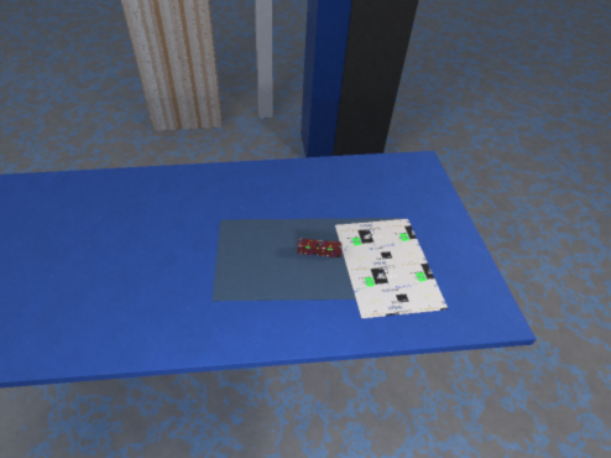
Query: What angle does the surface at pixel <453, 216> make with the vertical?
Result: 90°.
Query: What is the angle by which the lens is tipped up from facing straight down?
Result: 42°.
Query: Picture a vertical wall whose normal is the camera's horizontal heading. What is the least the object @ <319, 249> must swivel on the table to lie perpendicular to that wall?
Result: 89°.
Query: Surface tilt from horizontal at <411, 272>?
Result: 0°.
